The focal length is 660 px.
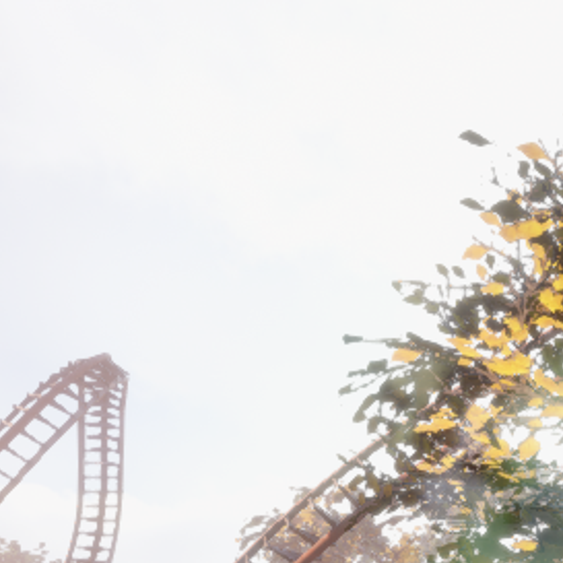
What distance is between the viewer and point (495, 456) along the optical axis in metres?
5.34

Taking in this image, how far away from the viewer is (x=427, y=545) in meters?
67.8

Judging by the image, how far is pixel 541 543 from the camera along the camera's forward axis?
8.97 ft

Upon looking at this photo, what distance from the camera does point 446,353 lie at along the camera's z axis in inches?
190

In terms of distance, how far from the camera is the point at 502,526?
9.10 ft

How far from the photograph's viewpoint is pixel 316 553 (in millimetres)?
19140

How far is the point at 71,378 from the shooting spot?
1262 inches

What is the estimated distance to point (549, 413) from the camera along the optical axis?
15.8 feet

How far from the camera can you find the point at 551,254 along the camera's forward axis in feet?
16.0
